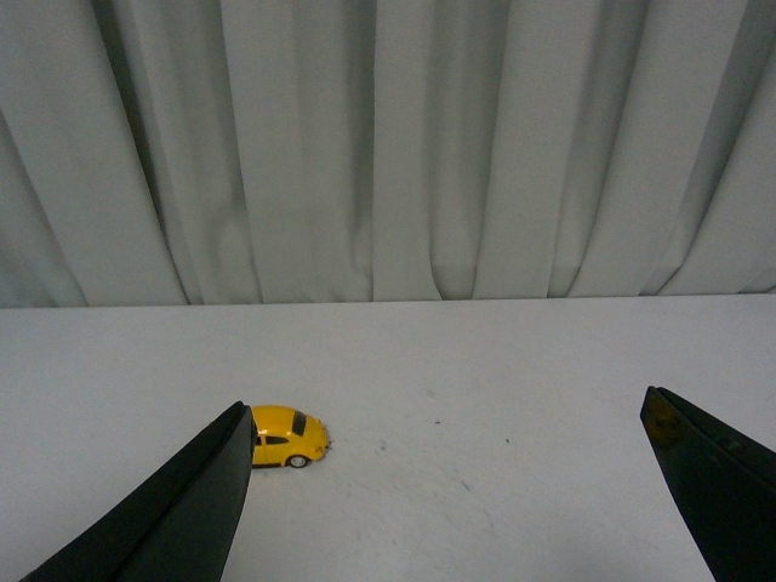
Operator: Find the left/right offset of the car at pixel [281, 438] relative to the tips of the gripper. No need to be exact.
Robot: Should be 0.09 m to the left.
